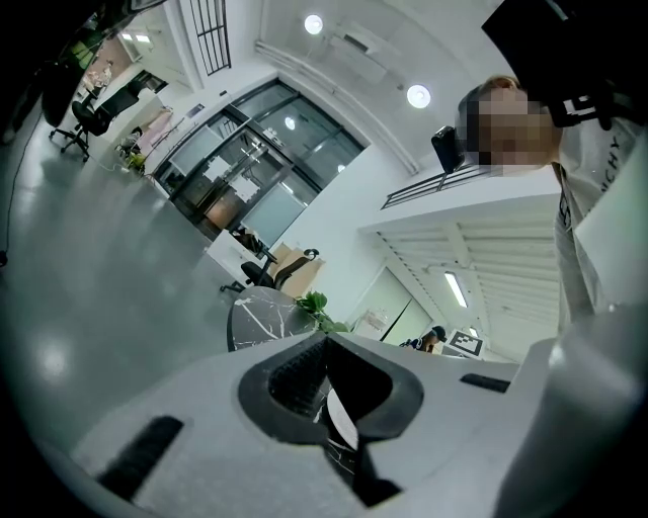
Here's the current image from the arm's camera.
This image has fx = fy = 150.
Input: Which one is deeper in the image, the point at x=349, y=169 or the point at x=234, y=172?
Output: The point at x=349, y=169
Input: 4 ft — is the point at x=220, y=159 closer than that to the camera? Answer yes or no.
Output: No
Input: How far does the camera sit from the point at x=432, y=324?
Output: About 15.8 ft
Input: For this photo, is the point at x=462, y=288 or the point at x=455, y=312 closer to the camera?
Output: The point at x=462, y=288
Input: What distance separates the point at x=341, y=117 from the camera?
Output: About 10.9 ft
